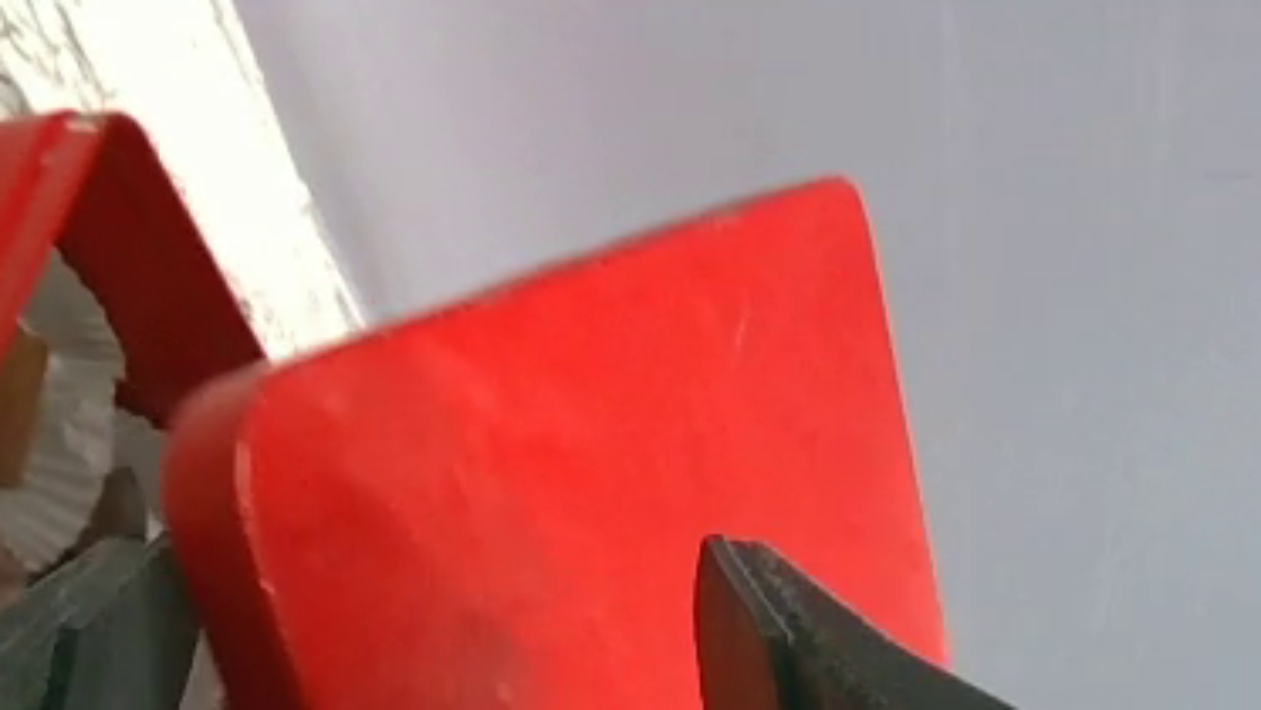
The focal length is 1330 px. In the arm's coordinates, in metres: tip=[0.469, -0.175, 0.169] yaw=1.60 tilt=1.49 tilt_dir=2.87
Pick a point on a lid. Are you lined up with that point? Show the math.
Lid: at (552, 556)
Where the gripper would land if lowered straight down: (401, 572)
Error right in the image ≈ 0.027 m
Error up in the image ≈ 0.009 m
Image right, in the arm's axes = (cos(yaw), sin(yaw)) = (cos(1.60), sin(1.60)) = (-0.029, 1.000)
Image up, in the arm's axes = (-sin(yaw), cos(yaw)) = (-1.000, -0.029)
Move = error right · image right + error up · image up = 0.027 · (-0.029, 1.000) + 0.009 · (-1.000, -0.029) = (-0.010, 0.027) m
Target = tip + move = (0.469, -0.175) + (-0.010, 0.027) = (0.459, -0.148) m
Distance to move = √((-0.010)² + 0.027²) = 0.029 m
Lined up (within 0.02 m)? 0.029 ≥ 0.02, so no
